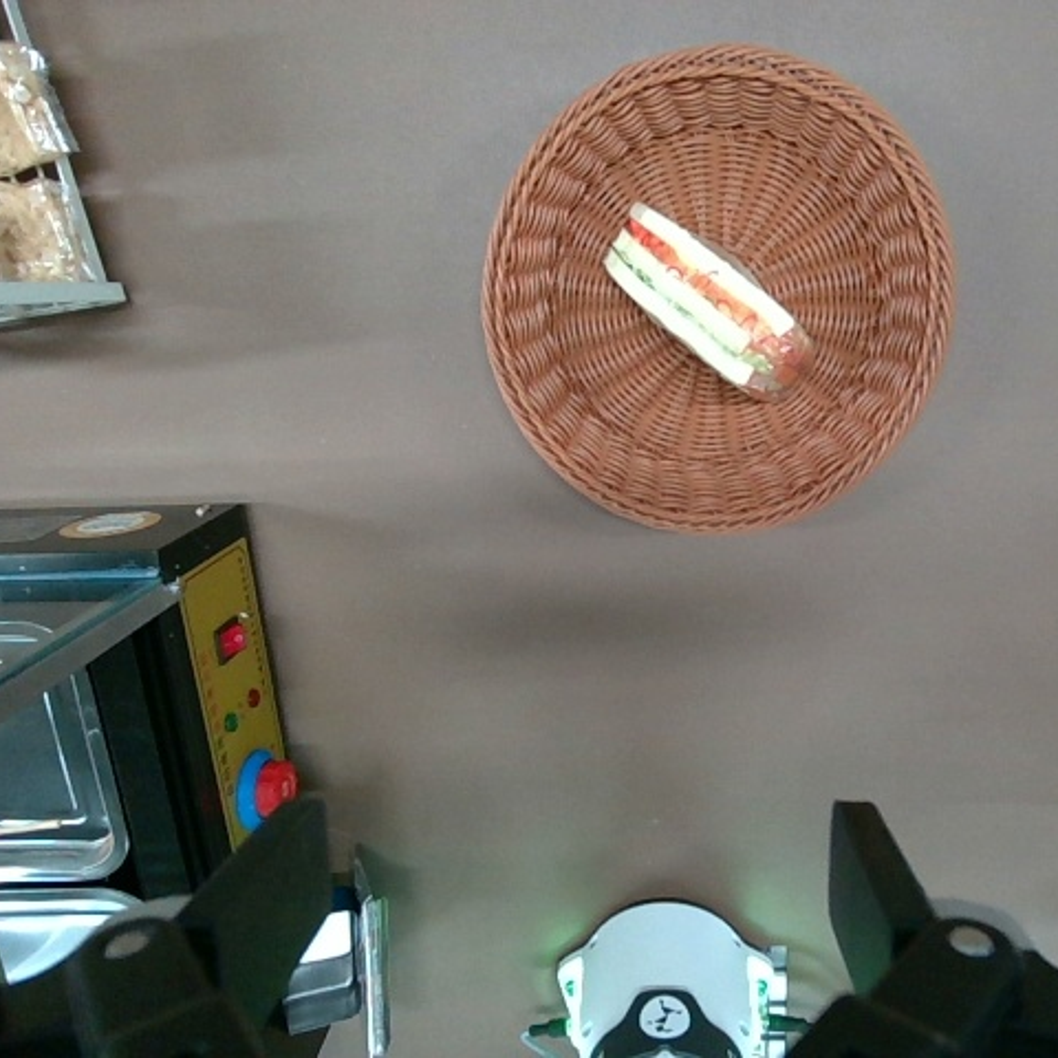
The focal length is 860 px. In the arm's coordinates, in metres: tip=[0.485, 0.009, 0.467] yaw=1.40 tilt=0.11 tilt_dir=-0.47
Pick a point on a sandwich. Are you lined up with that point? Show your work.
Sandwich: at (704, 296)
Spot straight below the gripper: (648, 439)
Offset right in the image ~ 0.035 m
Offset up in the image ~ 0.095 m
Image right, in the arm's axes = (cos(yaw), sin(yaw)) = (cos(1.40), sin(1.40)) = (0.170, 0.985)
Image up, in the arm's axes = (-sin(yaw), cos(yaw)) = (-0.985, 0.170)
Move = offset right * image right + offset up * image up = 0.035 * (0.170, 0.985) + 0.095 * (-0.985, 0.170) = (-0.088, 0.051) m
New position = tip + move = (0.485, 0.009) + (-0.088, 0.051) = (0.397, 0.060) m
Length of the move = sqrt((-0.088)**2 + 0.051**2) = 0.102 m
Lined up (within 0.02 m)? 0.102 >= 0.02, so no
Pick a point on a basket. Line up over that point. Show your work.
Basket: at (578, 422)
Spot straight below the gripper: (648, 439)
Offset right in the image ~ -0.048 m
Offset up in the image ~ 0.014 m
Image right, in the arm's axes = (cos(yaw), sin(yaw)) = (cos(1.40), sin(1.40)) = (0.170, 0.985)
Image up, in the arm's axes = (-sin(yaw), cos(yaw)) = (-0.985, 0.170)
Move = offset right * image right + offset up * image up = -0.048 * (0.170, 0.985) + 0.014 * (-0.985, 0.170) = (-0.022, -0.045) m
New position = tip + move = (0.485, 0.009) + (-0.022, -0.045) = (0.463, -0.036) m
Length of the move = sqrt((-0.022)**2 + (-0.045)**2) = 0.050 m
Lined up before moving (within 0.02 m)? 0.050 >= 0.02, so no
